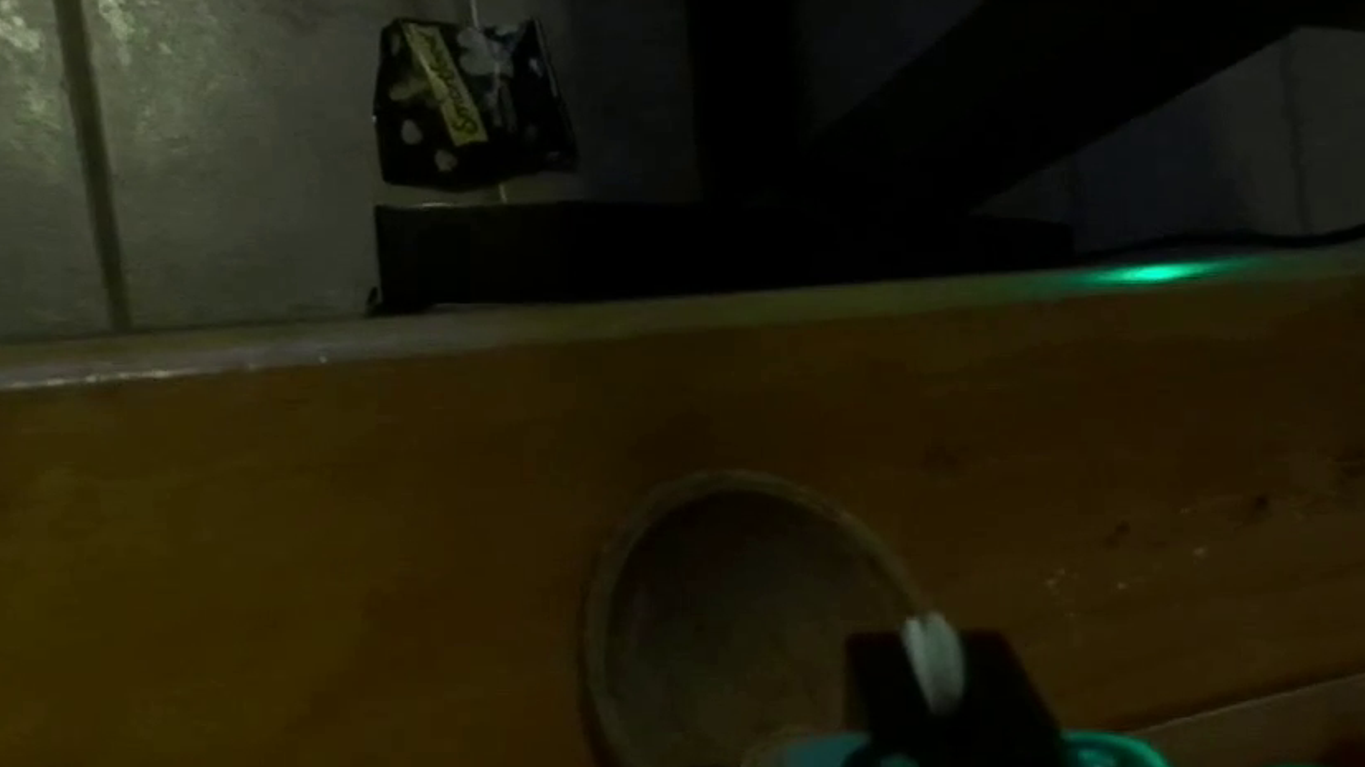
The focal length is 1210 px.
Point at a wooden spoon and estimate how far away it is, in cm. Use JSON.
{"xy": [723, 630], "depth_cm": 18.6}
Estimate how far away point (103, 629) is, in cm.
16.2
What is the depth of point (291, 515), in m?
0.171
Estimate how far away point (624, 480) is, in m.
0.189
